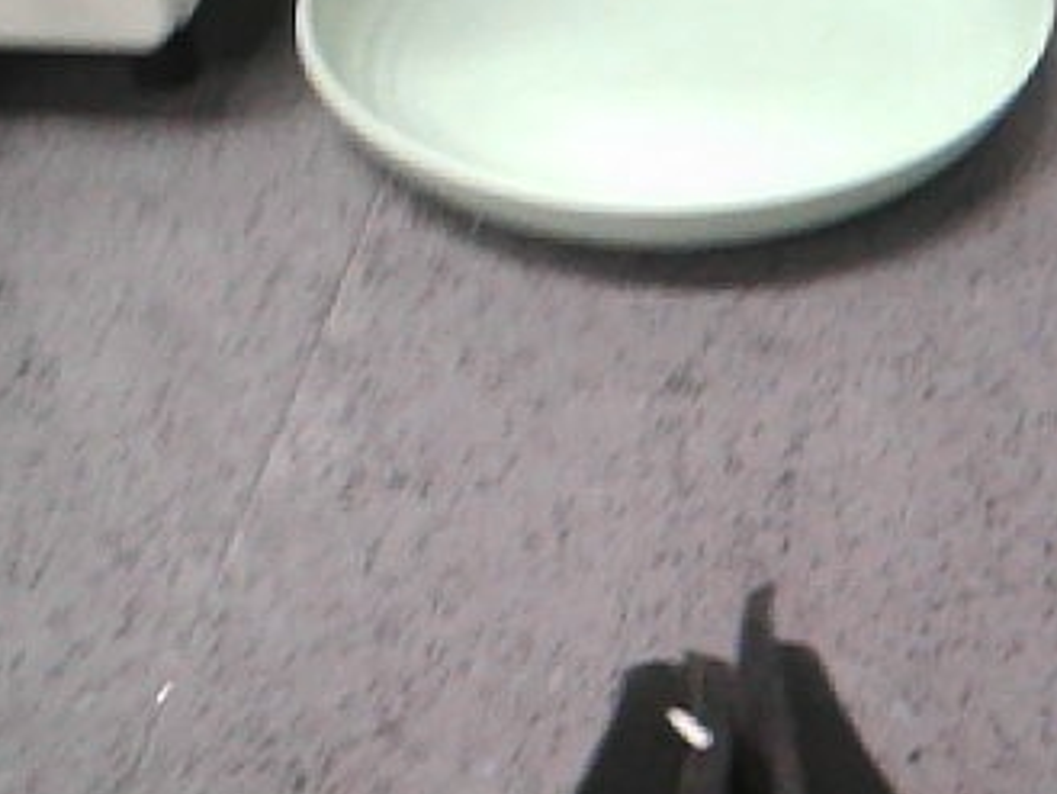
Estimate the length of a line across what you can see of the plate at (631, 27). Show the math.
Actual size ≈ 19.0 cm
Edge pixels: (297, 27), (1048, 27)
Size in the image = 1048 − 297 = 751 px
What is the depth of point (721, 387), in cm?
34.4
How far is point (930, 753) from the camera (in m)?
0.275
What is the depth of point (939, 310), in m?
0.362
